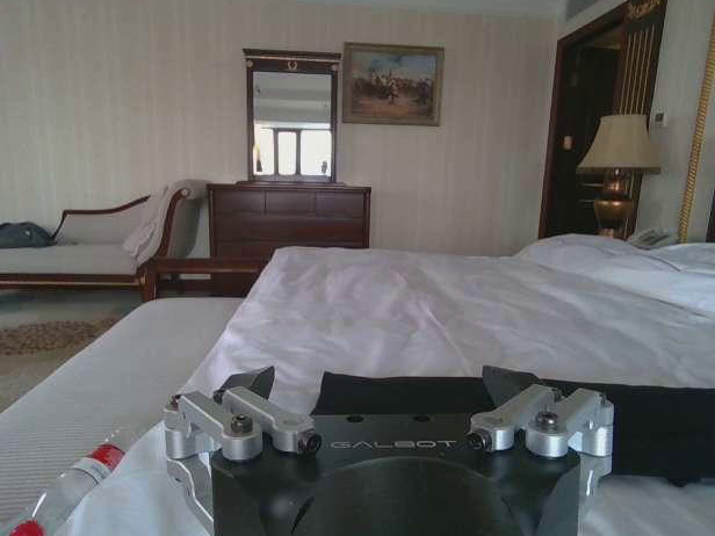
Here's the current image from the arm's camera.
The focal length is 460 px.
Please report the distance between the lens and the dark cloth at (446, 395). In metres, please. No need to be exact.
0.57 m
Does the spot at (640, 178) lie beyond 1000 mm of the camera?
yes
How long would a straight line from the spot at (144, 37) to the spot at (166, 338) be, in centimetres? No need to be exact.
306 cm
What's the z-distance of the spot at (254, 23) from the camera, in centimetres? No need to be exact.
348 cm
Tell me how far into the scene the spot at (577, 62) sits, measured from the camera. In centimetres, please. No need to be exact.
361 cm
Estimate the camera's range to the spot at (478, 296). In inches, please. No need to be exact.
45 in
